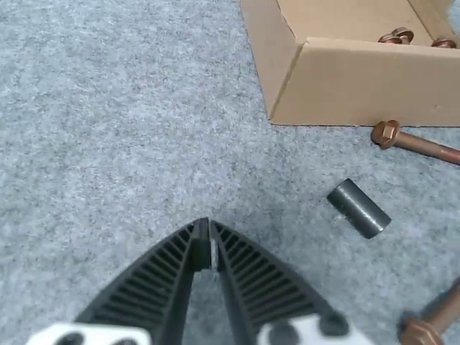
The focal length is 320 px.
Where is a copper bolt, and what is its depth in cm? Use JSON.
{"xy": [387, 134], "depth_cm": 22.2}
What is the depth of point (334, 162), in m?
0.220
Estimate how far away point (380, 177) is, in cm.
22.1
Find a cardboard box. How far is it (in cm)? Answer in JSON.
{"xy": [326, 73], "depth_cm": 18.9}
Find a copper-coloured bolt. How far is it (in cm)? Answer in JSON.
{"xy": [403, 32], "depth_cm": 28.8}
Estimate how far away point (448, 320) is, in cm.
16.9
